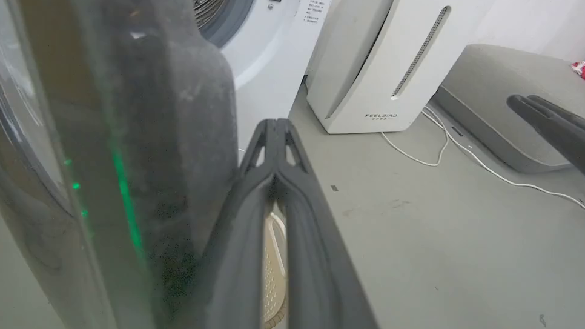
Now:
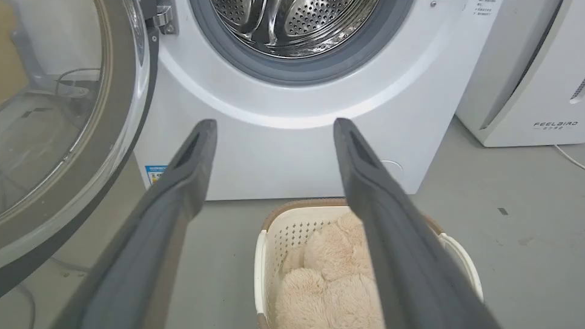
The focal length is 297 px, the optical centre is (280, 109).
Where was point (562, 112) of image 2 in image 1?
[385, 106]
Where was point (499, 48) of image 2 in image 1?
[342, 50]
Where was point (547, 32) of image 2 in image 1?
[375, 40]
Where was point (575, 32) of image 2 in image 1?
[395, 43]
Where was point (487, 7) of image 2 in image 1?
[314, 16]
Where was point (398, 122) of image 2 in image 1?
[242, 113]
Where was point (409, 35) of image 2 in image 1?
[249, 32]
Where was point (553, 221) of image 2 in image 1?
[371, 194]
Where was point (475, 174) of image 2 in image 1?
[317, 157]
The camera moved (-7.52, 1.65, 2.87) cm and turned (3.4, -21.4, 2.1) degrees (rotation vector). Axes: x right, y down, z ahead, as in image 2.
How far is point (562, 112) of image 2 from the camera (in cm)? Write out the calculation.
In image 1: (385, 106)
Lens distortion: too large to triangulate
Depth by eye ≈ 78.9 cm
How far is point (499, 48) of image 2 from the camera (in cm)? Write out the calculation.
In image 1: (342, 50)
Lens distortion: too large to triangulate
Depth by eye ≈ 79.0 cm
